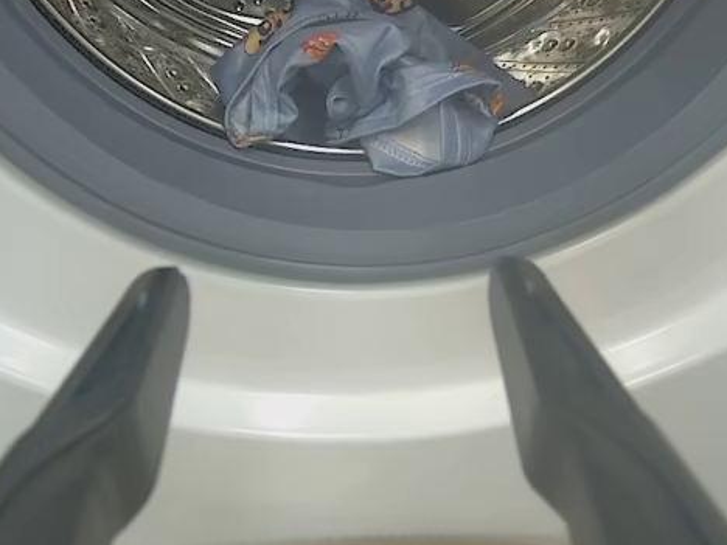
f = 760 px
For the surface at (25,221) and the surface at (497,539), which is farther from the camera?
The surface at (497,539).
For the surface at (679,525) and the surface at (244,525), which is farther from the camera?
The surface at (244,525).
For the surface at (441,460) and the surface at (581,182), which is farther from the camera?
The surface at (441,460).
Please report the distance between the lens and the surface at (637,374).
33.2 centimetres.
For the log: distance between the surface at (244,525) and the surface at (679,525)?
34.7 centimetres.
Any idea how far the surface at (637,374) is from the surface at (441,460)?
9.5 centimetres.
